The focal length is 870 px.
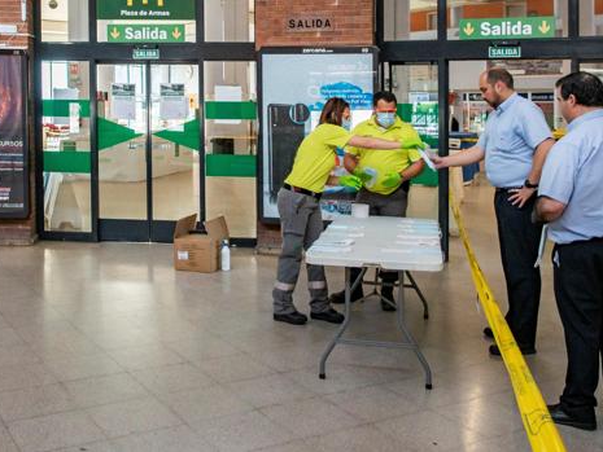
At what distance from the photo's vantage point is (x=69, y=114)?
10053 mm

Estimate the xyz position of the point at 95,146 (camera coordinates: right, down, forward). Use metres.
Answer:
(-2.38, -0.91, 10.05)

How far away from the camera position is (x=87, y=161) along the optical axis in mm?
10100

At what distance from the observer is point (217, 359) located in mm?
5367

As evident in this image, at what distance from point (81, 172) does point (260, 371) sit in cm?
571

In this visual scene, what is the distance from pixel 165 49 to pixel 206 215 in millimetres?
1917

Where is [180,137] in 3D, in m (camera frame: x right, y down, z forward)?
(-1.37, -1.00, 9.91)

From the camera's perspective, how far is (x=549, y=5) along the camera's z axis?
8517 mm

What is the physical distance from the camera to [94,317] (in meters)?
6.42

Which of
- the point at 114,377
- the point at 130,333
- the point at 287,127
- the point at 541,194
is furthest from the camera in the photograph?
the point at 287,127

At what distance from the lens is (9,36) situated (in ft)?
31.9

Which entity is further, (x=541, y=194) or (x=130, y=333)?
(x=130, y=333)

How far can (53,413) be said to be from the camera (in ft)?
14.4

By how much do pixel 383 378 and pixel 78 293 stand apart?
3292mm

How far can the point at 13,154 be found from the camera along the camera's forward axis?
979 centimetres

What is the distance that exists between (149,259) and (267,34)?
2648mm

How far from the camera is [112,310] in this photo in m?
6.68

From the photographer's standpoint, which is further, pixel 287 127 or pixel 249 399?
pixel 287 127

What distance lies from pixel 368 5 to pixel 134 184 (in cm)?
341

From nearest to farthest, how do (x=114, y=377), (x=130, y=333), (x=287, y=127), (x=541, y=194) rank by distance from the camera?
(x=541, y=194) < (x=114, y=377) < (x=130, y=333) < (x=287, y=127)

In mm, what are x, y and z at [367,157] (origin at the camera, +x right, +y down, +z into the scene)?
(492, -512, 6477)

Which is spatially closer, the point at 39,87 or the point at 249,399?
the point at 249,399

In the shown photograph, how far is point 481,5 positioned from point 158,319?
4748 mm
